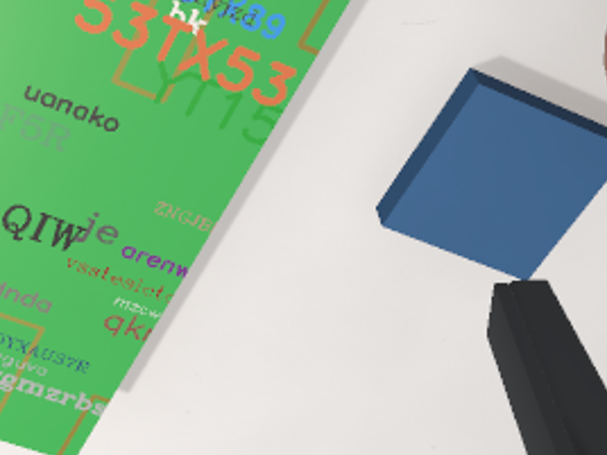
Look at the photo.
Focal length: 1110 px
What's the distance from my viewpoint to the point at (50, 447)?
I'd estimate 315mm.
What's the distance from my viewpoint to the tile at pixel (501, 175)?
I'd estimate 300mm.
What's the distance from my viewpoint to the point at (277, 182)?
I'd estimate 303mm.
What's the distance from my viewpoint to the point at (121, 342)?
I'd estimate 296mm.
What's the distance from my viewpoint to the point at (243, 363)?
I'd estimate 339mm.
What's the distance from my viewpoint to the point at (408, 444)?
I'd estimate 368mm.
